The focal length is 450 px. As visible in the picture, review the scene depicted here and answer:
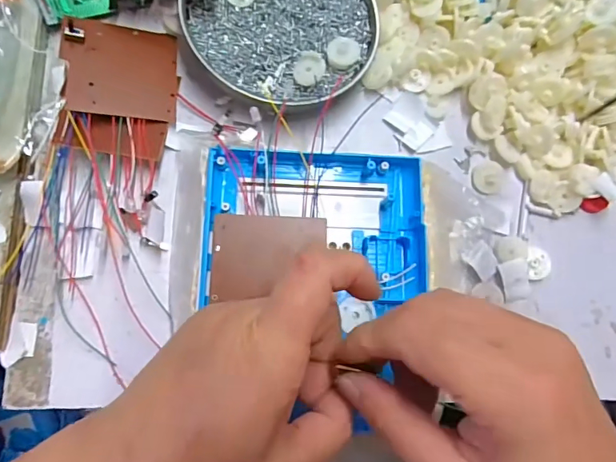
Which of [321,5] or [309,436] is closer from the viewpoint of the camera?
[309,436]

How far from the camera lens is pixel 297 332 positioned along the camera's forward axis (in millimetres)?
164

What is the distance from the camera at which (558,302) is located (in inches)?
12.69

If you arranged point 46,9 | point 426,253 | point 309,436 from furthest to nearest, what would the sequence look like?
point 46,9 > point 426,253 > point 309,436

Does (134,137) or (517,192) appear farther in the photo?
(517,192)

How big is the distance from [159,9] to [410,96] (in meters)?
0.190

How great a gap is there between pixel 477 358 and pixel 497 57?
0.850 feet

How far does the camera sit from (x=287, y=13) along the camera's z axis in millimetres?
332

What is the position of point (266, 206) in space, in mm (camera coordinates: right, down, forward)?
(-26, -15, 275)

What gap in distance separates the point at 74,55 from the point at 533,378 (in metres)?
0.318

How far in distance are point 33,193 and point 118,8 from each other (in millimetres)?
145

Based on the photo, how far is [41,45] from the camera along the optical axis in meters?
0.311

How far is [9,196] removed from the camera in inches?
11.16

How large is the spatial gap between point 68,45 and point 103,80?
31 millimetres

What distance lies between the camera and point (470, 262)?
1.018 feet

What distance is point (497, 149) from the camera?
13.01 inches

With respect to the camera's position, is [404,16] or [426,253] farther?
[404,16]

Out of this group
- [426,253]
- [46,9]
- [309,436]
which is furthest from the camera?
[46,9]

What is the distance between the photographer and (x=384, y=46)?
1.112 feet

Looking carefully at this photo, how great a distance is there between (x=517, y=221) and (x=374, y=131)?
123mm

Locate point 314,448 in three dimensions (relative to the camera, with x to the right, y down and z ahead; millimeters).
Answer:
(3, 89, 185)

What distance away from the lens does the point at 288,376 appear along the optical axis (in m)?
0.163

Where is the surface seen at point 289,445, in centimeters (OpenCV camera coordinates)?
(-0.7, 8.5, 17.8)
